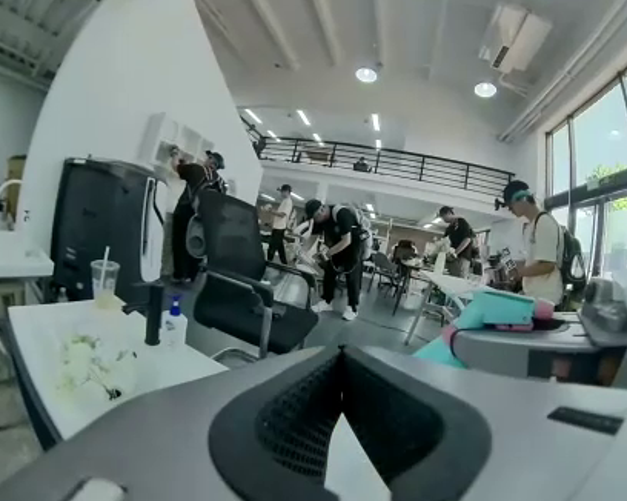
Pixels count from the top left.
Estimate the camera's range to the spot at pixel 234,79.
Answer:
It's about 580.2 cm away.
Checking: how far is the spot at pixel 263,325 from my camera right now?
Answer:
Looks like 85.0 cm.
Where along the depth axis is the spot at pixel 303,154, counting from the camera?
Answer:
It's about 645.6 cm away.
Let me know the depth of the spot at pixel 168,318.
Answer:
Maybe 56.1 cm.
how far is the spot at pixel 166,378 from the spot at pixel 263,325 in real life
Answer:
40.7 cm or so.
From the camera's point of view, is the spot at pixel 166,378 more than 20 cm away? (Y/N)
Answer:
Y
